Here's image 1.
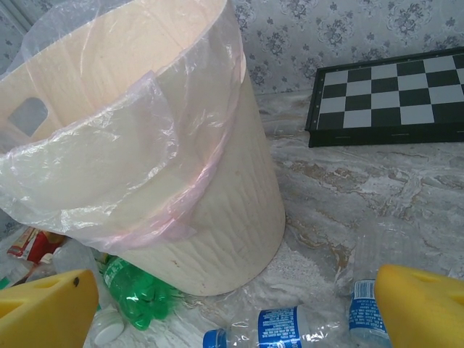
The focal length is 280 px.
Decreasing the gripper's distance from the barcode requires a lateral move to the right.
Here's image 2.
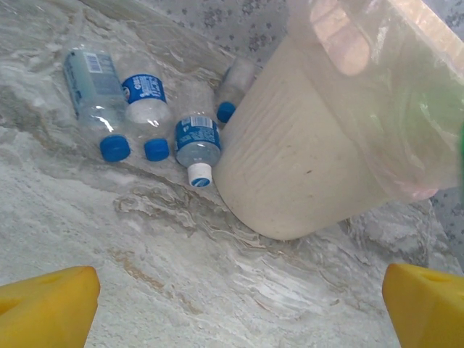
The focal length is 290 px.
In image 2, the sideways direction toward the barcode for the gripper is left.
